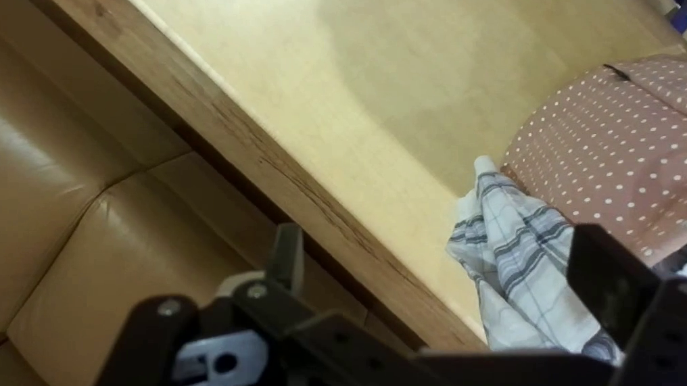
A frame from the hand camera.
Euclidean the spot at (433, 96)–the hanging cloth seen at (518, 267): 0.381 m.
Euclidean the spot at (387, 336)–the spot at (44, 55): 1.002 m.
Euclidean the spot at (100, 22)–the spot at (113, 142): 0.474 m.
